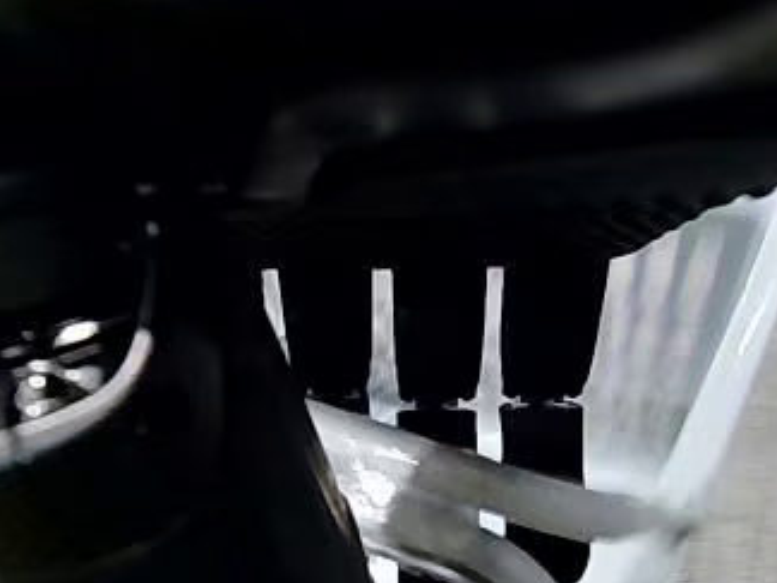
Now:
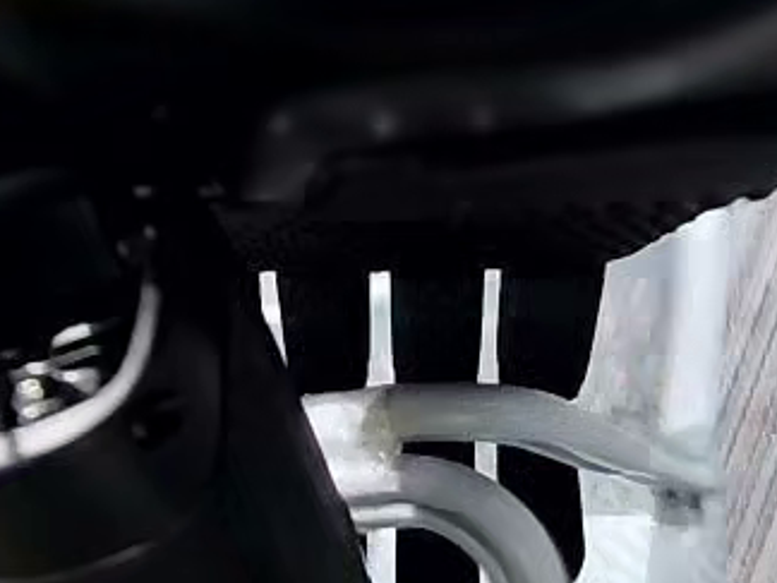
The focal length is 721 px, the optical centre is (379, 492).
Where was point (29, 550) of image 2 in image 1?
on the gripper
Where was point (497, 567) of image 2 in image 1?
moved
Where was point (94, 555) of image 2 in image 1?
on the gripper
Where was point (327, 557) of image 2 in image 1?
on the gripper
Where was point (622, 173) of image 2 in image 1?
on the gripper
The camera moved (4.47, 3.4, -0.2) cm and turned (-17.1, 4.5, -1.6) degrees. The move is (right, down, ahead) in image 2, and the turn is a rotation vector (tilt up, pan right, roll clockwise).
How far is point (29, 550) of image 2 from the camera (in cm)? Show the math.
Match in image 1: it moves with the camera, so can't triangulate
Estimated depth ≈ 6.0 cm
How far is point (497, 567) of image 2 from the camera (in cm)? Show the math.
Match in image 1: it moved, so can't triangulate
Estimated depth ≈ 11.0 cm
